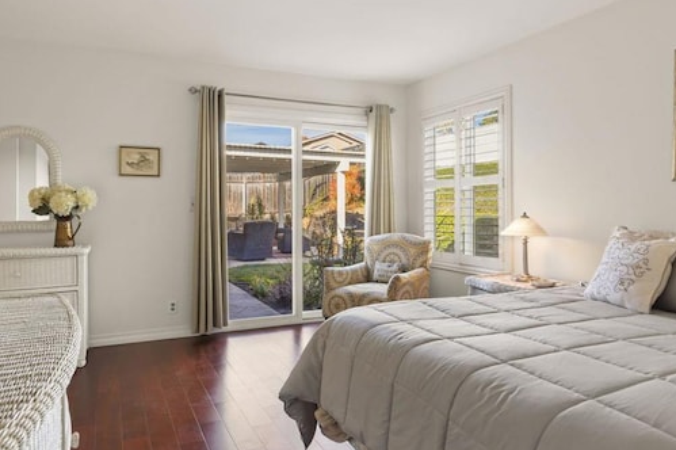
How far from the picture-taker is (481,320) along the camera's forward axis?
7.11 ft

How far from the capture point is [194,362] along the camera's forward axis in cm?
380

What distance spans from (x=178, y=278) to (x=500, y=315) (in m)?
3.18

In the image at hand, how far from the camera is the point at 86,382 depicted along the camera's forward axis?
11.0ft

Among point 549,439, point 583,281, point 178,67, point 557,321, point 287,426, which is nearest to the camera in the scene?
point 549,439

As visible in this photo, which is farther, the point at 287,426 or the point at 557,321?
the point at 287,426

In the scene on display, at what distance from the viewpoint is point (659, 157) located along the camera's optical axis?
3.11 meters

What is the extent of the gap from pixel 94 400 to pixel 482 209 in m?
3.46

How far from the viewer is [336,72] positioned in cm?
495

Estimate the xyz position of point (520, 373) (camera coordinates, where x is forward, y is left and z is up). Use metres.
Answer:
(1.51, -0.55, -0.45)

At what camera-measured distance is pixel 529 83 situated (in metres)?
4.00

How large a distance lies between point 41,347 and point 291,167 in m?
4.16

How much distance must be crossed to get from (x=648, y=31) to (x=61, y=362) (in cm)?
368

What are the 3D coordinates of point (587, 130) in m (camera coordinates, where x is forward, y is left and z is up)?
(3.55, -1.80, 0.68)

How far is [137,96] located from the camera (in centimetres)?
431

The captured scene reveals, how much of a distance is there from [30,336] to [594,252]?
349cm

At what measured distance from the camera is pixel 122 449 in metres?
2.45

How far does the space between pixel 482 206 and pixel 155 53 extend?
3.30 m

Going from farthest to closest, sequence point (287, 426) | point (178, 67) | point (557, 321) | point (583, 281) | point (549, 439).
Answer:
point (178, 67) > point (583, 281) > point (287, 426) > point (557, 321) > point (549, 439)

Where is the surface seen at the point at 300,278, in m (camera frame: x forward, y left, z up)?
(5.14, 0.40, -0.56)

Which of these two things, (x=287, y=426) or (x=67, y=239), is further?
(x=67, y=239)

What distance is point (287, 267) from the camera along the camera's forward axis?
514 centimetres
